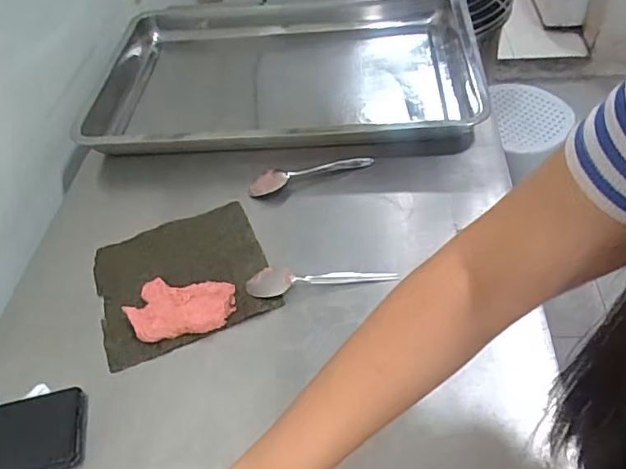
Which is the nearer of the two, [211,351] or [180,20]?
[211,351]

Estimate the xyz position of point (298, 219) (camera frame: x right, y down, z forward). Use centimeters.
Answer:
(-1.8, -1.9, 65.6)

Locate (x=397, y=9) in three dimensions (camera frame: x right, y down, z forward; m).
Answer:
(0.146, -0.387, 0.903)

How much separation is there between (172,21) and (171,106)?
0.689 ft

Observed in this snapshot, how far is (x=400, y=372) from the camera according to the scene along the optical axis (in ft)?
1.083

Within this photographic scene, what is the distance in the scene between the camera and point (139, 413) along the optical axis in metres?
0.518

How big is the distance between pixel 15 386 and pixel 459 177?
565 mm

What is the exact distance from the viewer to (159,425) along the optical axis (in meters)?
0.508

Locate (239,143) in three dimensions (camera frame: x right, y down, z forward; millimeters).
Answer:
(-99, -124, 715)

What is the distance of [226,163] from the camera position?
755 millimetres

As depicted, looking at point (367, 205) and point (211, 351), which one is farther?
point (367, 205)

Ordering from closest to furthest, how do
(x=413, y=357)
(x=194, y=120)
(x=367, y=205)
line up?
(x=413, y=357) → (x=367, y=205) → (x=194, y=120)

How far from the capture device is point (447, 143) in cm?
72.7

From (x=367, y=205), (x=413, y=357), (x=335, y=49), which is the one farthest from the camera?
(x=335, y=49)

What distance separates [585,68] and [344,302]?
1834 mm

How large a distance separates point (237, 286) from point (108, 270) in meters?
0.161

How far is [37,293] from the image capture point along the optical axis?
63.8cm

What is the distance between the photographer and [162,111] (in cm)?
115.8

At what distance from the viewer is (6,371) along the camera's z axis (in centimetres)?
55.6

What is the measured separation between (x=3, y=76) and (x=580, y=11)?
6.607 feet

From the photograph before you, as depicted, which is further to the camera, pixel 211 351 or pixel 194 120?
pixel 194 120

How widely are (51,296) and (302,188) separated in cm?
33.2

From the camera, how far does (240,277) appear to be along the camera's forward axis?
2.035ft
